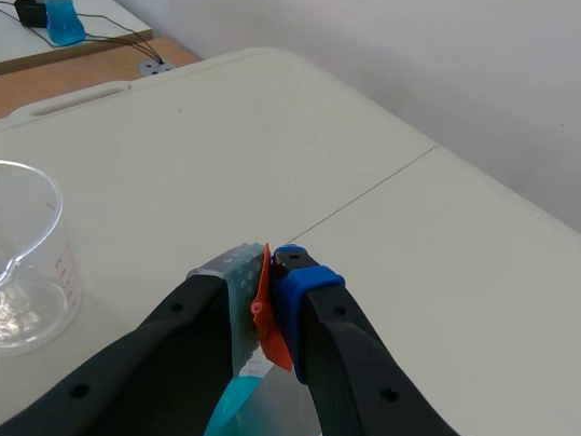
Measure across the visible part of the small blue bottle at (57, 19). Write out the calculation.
Real size ~ 5.5 cm
Edges: (47, 21), (76, 17)
Size in the image = sqrt((76 - 47)**2 + (21 - 17)**2) = 29 px
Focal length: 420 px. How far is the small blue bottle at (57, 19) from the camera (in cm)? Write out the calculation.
Depth = focal length * real size / size in the image = 420 * 5.5 / 29 = 79.7 cm
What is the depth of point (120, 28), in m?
0.932
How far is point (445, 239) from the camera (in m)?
0.375
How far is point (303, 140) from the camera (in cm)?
43.5
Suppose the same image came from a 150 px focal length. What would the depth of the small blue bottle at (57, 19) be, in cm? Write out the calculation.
Depth = focal length * real size / size in the image = 150 * 5.5 / 29 = 28.4 cm
